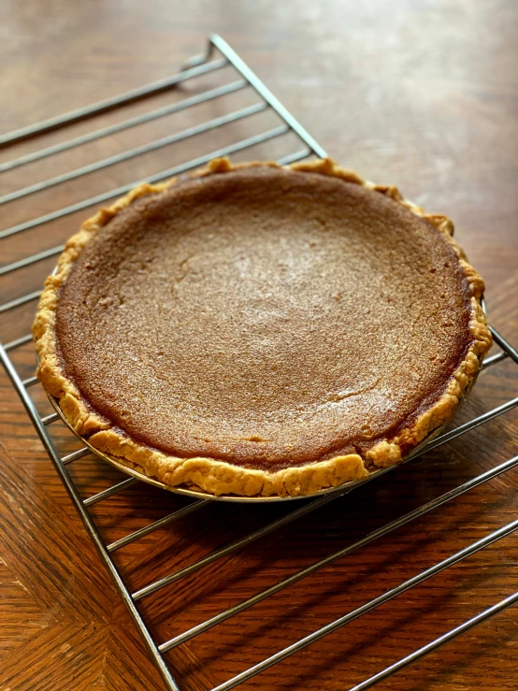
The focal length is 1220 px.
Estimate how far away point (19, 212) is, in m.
0.82
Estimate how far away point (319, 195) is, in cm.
74.5
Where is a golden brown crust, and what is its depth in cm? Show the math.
Pixel: (220, 469)
Edge pixels: (40, 376), (474, 376)
Size in pixels = 474 − 40 = 434 px
Real size ≈ 22.1 cm
Depth = focal length × real size ÷ size in pixels = 1220 × 22.1 ÷ 434 = 62.1 cm
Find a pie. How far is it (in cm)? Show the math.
Pixel: (262, 327)
Edge pixels: (34, 335), (482, 320)
Size in pixels = √((482 − 34)² + (335 − 320)²) = 448 px
Real size ≈ 24.8 cm
Depth = focal length × real size ÷ size in pixels = 1220 × 24.8 ÷ 448 = 67.5 cm
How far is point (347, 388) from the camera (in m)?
0.65
